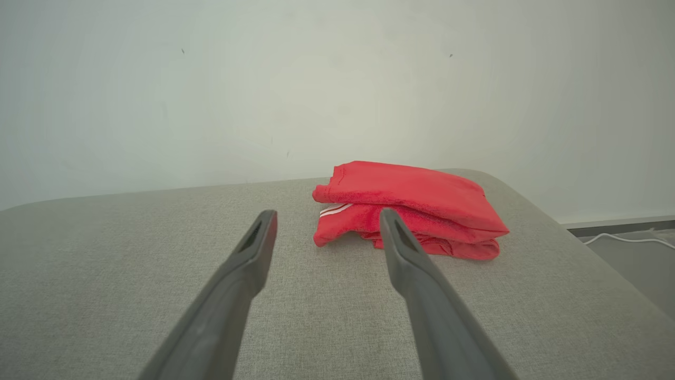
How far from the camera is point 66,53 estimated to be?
0.506 m

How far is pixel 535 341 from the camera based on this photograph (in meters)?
0.219

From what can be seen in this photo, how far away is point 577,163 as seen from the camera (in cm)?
68.1

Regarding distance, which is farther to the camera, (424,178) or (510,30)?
(510,30)

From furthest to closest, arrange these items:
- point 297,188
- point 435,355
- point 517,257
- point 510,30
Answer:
point 510,30 → point 297,188 → point 517,257 → point 435,355

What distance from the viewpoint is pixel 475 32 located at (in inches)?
20.77

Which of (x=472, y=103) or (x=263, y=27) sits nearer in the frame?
(x=263, y=27)

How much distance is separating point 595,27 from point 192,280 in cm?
88.1

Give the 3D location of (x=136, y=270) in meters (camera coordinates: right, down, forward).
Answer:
(-0.233, 0.095, 0.293)

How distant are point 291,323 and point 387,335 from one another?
0.284 ft

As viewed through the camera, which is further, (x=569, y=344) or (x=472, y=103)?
(x=472, y=103)

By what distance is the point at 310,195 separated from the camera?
427 millimetres

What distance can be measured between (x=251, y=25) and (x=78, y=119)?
46.2cm

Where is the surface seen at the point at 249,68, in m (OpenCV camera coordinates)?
(-0.184, -0.251, 0.540)

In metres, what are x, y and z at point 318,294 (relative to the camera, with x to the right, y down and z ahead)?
(-0.019, 0.106, 0.259)

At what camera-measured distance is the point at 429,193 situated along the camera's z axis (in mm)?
293

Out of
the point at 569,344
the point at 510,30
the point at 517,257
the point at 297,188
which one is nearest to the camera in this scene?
the point at 569,344

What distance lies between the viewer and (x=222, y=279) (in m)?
0.076

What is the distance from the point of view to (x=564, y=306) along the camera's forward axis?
0.816 feet

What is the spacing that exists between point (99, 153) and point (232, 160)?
1.060 ft

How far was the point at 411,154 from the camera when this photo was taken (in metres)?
0.646

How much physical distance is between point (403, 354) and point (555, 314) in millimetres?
157

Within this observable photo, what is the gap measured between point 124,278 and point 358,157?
0.498m
